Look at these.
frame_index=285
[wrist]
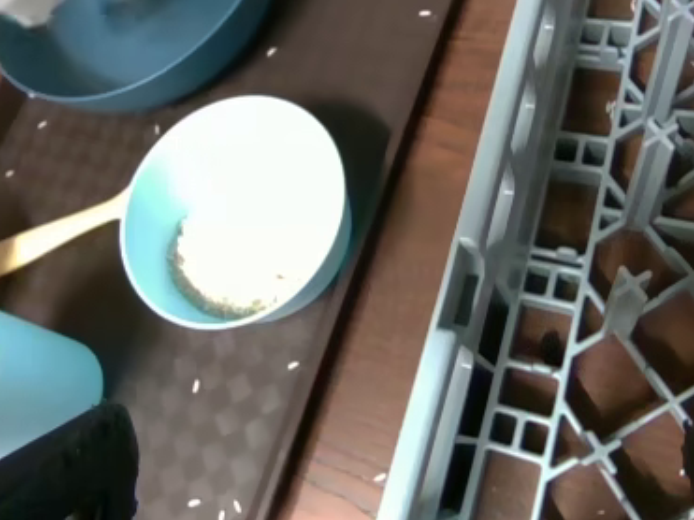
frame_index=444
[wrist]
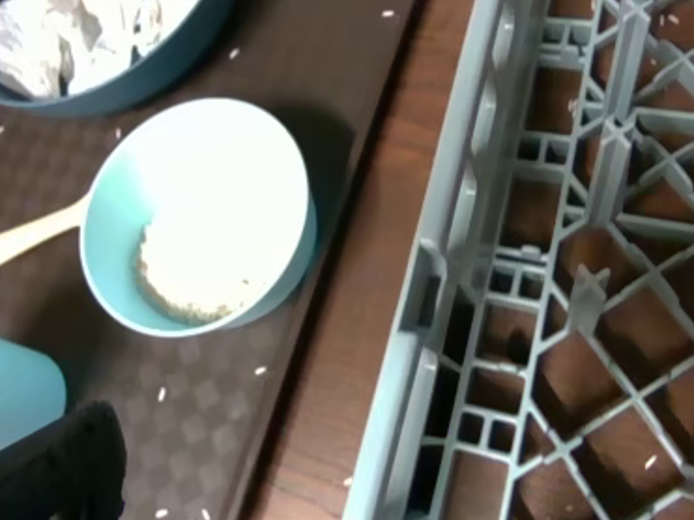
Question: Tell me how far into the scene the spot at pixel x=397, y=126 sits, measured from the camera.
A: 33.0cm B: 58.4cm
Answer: A

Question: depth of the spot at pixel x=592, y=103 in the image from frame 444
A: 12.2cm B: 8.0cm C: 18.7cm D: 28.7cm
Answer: D

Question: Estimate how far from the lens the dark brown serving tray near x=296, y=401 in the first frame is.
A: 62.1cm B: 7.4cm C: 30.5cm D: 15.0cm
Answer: C

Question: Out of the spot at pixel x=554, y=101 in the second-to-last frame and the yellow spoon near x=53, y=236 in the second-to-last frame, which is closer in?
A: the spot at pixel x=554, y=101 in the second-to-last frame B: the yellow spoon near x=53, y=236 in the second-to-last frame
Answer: A

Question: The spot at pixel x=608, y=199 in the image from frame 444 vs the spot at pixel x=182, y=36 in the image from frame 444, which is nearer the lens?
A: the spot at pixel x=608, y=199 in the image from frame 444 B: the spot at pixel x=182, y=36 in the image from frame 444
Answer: A

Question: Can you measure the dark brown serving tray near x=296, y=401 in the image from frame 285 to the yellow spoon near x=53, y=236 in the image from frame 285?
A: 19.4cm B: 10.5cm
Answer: A

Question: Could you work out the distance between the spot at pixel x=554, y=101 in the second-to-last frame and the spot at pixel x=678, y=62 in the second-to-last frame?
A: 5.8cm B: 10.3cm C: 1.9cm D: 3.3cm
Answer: A

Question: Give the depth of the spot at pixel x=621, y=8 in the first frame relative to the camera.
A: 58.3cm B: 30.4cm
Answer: B

